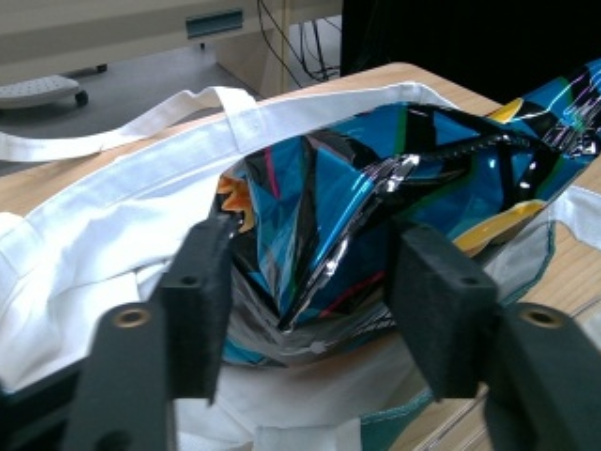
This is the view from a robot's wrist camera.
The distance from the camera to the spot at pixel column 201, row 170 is 30.1 cm.
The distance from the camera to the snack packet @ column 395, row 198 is 8.9 cm.
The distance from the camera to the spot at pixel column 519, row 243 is 20.1 cm.
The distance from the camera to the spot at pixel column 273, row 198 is 10.8 cm.
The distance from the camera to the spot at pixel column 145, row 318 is 6.6 cm.
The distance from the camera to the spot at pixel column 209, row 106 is 35.3 cm.
